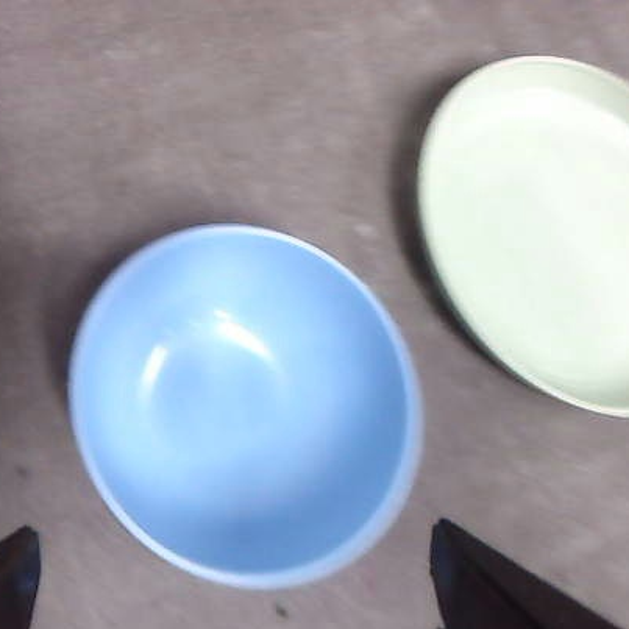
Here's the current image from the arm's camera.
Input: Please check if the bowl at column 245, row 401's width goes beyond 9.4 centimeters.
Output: yes
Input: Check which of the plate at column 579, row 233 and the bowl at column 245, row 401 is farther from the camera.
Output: I think the plate.
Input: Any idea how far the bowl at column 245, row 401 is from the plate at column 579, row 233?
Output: Roughly 22.6 centimeters.
